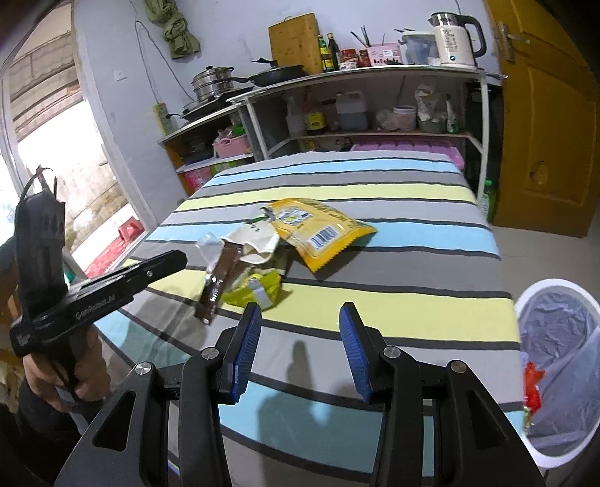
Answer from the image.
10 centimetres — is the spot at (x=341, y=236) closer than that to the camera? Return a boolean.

false

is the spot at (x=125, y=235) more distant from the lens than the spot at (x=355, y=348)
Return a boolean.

true

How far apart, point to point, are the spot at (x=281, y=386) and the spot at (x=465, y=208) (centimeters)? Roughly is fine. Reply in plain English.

Best guess: 29 centimetres.

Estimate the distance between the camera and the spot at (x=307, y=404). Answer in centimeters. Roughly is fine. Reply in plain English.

It's roughly 13 centimetres from the lens.

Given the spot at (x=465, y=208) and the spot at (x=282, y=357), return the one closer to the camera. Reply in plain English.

The spot at (x=282, y=357), it seems.

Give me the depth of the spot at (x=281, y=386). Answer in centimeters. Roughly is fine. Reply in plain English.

It's about 15 centimetres away.

